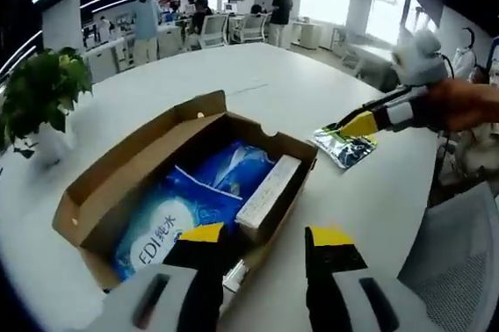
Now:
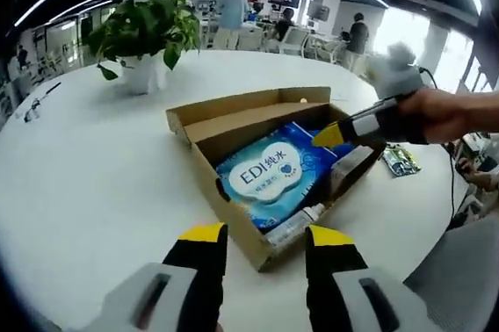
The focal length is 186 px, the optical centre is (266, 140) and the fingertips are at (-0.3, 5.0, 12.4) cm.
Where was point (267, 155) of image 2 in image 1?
[156, 224]
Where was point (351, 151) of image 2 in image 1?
[269, 174]
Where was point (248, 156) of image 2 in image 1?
[139, 231]
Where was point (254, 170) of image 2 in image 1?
[149, 249]
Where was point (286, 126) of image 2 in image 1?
[168, 177]
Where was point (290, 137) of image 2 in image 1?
[177, 189]
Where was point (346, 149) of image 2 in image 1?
[260, 176]
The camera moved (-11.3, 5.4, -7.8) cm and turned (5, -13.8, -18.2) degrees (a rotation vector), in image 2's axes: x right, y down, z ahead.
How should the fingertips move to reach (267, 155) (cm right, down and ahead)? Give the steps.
In image 1: (156, 224)
Lens distortion: too large to triangulate
Depth ≈ 27.2 cm
Right of the camera = (x − centre x) × depth ÷ focal length = (267 − 266) × 27.2 ÷ 186 = 0.1 cm
Down from the camera = (y − centre y) × depth ÷ focal length = (155 − 140) × 27.2 ÷ 186 = 2.2 cm
From the fingertips = (right, down, depth) − fingertips = (0.1, 2.2, 27.2) − (-0.3, 5.0, 12.4) = (0.4, -2.8, 14.8) cm
Between the fingers? no
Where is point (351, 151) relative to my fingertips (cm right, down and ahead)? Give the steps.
In image 1: (269, 174)
Lens distortion: too large to triangulate
Depth ≈ 29.6 cm
Right of the camera ≈ 14.6 cm
Down from the camera ≈ 1.9 cm
From the fingertips = (right, down, depth) − fingertips = (14.6, 1.9, 29.6) − (-0.3, 5.0, 12.4) = (14.9, -3.1, 17.2) cm
Between the fingers? no
